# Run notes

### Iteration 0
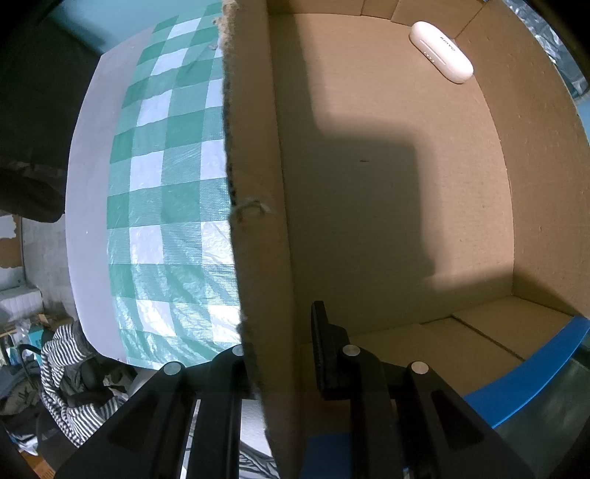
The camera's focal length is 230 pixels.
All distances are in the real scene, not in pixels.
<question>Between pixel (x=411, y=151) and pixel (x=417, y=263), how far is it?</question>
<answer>Estimated: 3.2 inches.</answer>
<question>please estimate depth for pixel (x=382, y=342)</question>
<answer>5.2 inches from the camera.</answer>
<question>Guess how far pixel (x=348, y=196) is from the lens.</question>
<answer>Somewhere near 5.5 inches.</answer>
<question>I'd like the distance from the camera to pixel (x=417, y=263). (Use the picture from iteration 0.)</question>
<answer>Estimated at 5.7 inches.</answer>

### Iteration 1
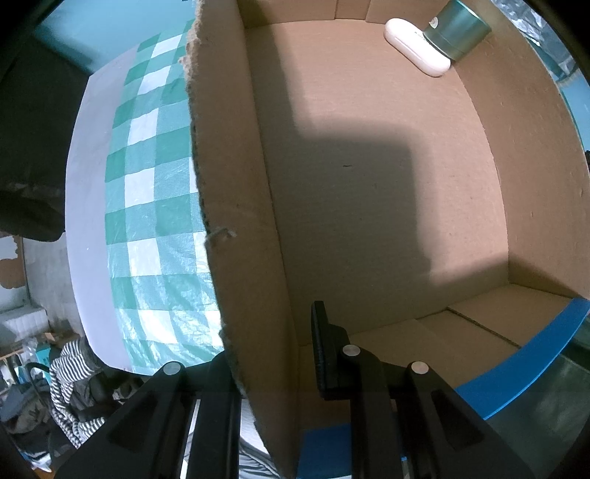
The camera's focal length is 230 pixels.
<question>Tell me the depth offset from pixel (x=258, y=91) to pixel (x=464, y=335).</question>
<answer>Approximately -1.3 inches.</answer>
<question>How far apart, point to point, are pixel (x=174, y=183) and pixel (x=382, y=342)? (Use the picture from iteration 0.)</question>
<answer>It comes to 7.4 inches.</answer>
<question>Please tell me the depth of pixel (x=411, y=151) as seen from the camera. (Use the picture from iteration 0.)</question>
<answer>I'd estimate 5.4 inches.</answer>

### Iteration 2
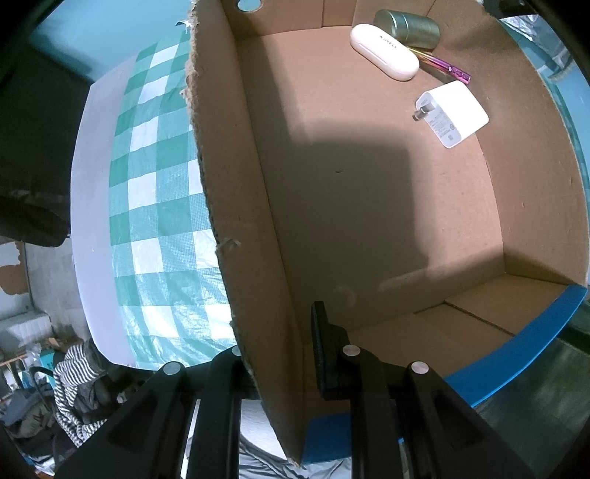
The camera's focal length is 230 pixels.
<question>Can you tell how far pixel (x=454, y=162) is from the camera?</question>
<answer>Depth: 6.0 inches.</answer>
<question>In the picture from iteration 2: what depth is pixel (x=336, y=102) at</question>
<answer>Roughly 6.1 inches.</answer>
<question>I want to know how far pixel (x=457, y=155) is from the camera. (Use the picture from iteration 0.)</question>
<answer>5.3 inches.</answer>
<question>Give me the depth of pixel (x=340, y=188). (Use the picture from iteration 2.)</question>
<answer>Maybe 6.2 inches.</answer>
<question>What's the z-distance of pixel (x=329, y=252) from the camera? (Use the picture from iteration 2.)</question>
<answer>About 6.3 inches.</answer>
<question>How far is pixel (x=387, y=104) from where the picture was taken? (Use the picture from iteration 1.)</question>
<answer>5.6 inches or so.</answer>
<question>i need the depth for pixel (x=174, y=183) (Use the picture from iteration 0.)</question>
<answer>Depth: 5.9 inches.</answer>
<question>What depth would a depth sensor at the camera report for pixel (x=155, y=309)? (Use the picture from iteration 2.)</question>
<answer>It's about 6.8 inches away.</answer>
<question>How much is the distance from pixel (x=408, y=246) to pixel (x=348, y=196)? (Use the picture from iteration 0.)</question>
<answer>That's roughly 2.2 inches.</answer>
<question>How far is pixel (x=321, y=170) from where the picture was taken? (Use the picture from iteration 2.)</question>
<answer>Looks like 6.2 inches.</answer>
